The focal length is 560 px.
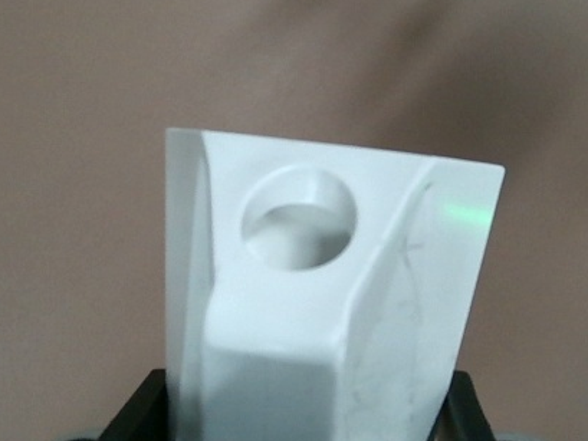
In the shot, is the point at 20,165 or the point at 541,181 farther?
the point at 541,181

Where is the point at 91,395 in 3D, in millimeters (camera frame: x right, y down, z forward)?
(-158, 137, 454)

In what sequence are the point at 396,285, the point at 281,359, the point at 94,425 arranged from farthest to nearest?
1. the point at 94,425
2. the point at 396,285
3. the point at 281,359

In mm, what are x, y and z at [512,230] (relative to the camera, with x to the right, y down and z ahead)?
(219, 10, 541)

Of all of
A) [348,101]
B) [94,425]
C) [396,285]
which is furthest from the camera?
[348,101]

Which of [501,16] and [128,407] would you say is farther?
[501,16]

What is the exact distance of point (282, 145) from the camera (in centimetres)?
11.5

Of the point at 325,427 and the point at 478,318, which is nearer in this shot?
the point at 325,427

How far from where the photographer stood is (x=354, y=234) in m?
0.11

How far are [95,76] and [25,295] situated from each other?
0.18 metres

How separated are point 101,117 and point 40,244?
113 millimetres

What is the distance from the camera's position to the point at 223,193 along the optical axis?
4.37 inches

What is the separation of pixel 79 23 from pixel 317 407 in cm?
45.9

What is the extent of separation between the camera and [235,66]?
496 mm

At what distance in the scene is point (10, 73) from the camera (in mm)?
459

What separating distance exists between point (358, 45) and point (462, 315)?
1.426ft

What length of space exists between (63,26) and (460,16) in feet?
1.21

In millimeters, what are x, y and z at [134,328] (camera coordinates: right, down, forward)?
(-128, 87, 464)

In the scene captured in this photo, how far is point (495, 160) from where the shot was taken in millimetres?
543

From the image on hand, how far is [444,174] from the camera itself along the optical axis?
0.12 m

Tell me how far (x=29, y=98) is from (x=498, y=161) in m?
0.43

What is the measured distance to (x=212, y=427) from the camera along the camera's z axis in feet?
0.34

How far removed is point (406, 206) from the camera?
0.11 metres
